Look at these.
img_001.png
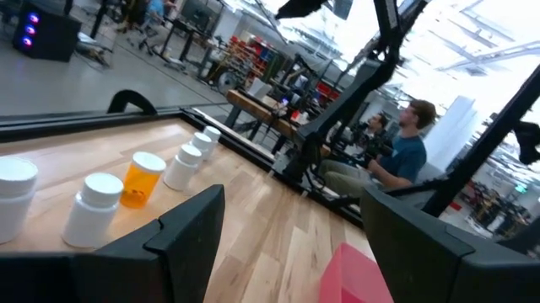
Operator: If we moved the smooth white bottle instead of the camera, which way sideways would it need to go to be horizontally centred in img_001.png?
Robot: right
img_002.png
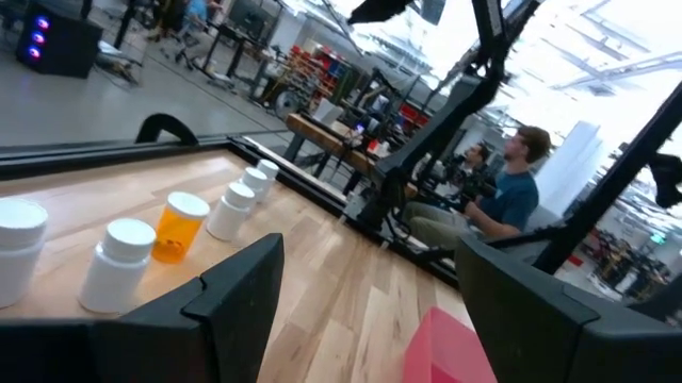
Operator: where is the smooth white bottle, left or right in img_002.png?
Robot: left
